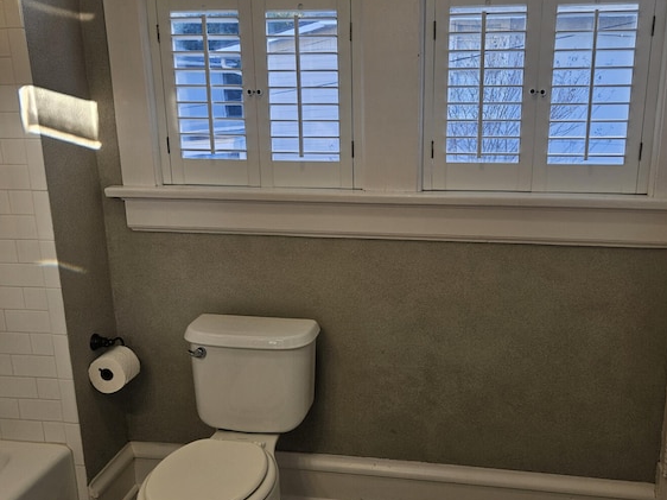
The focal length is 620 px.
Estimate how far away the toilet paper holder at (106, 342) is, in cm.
212.7
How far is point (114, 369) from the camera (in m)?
2.09
